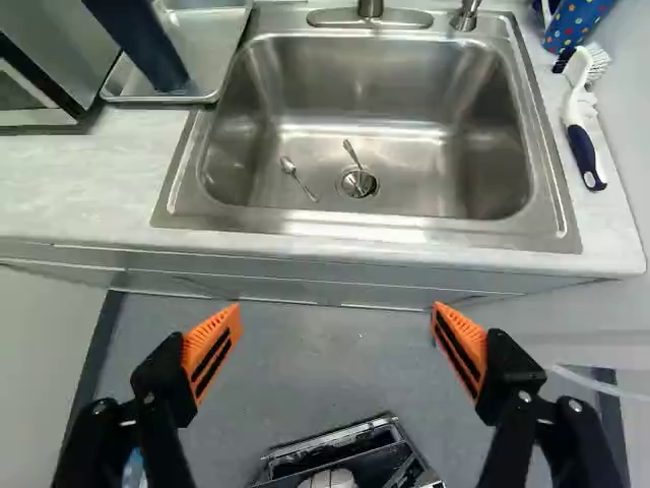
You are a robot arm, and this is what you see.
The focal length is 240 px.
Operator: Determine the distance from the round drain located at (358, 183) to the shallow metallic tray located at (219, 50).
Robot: 36.4 cm
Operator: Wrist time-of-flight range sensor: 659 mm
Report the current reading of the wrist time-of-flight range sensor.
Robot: 659 mm
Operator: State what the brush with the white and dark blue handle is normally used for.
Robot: It is normally used for scrubbing things clean, such as dishes.
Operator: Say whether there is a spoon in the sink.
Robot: Yes, there is.
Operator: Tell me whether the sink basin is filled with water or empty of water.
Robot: Empty of water
